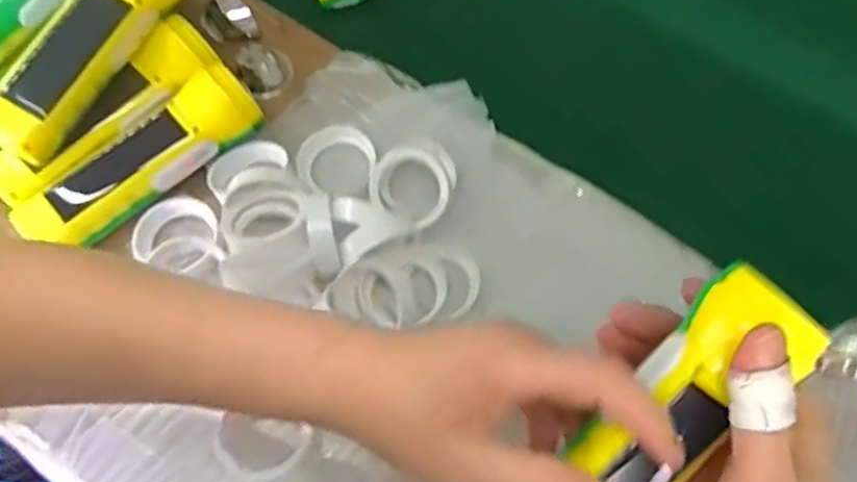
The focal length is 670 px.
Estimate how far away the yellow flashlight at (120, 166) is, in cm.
44.0
